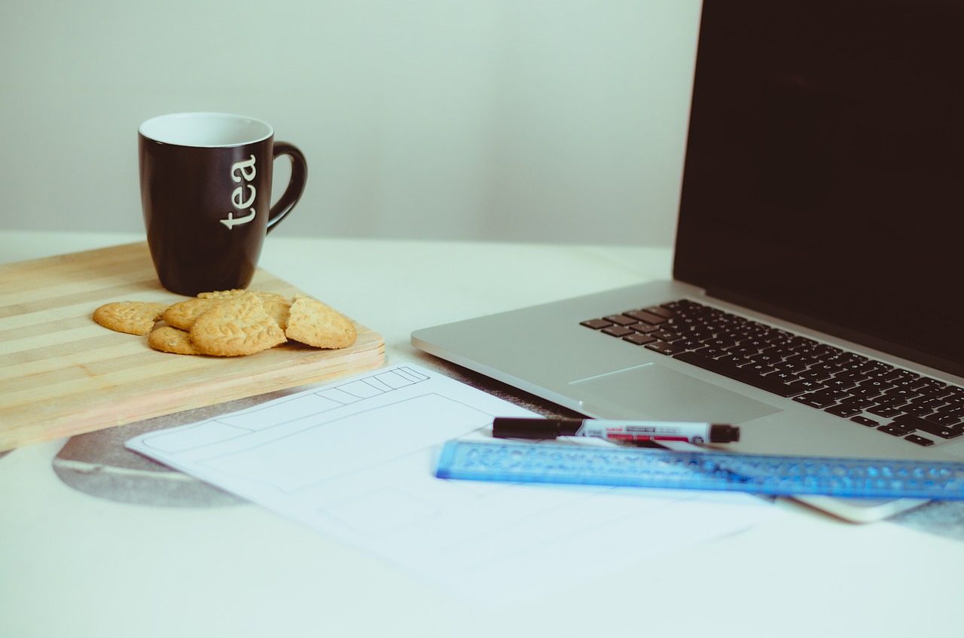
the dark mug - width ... 11.4 cm.
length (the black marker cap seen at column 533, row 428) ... 4.6 cm.
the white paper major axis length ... 31.1 cm.
